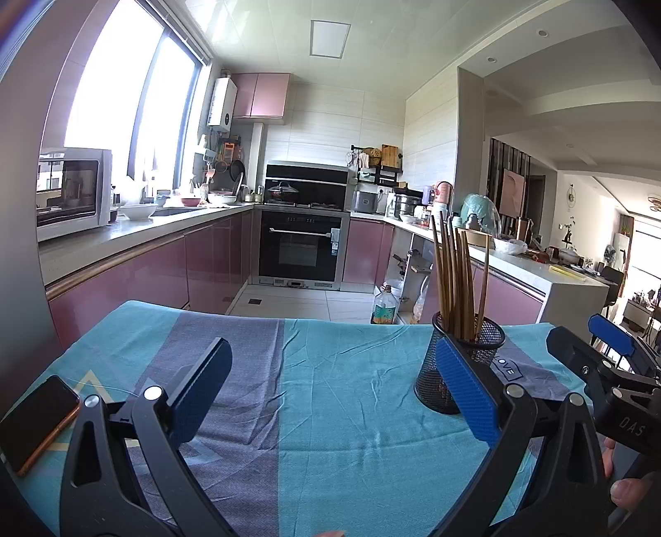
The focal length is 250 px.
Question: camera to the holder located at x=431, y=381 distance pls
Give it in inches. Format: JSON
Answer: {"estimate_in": 9.1}

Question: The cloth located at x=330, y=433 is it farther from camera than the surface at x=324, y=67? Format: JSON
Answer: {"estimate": false}

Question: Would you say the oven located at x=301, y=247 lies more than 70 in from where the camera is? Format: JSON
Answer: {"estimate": true}

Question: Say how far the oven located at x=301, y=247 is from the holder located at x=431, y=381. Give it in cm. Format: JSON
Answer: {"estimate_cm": 210.7}

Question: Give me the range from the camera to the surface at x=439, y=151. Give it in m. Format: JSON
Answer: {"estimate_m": 1.771}

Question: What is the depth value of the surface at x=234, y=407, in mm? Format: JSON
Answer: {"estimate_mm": 193}

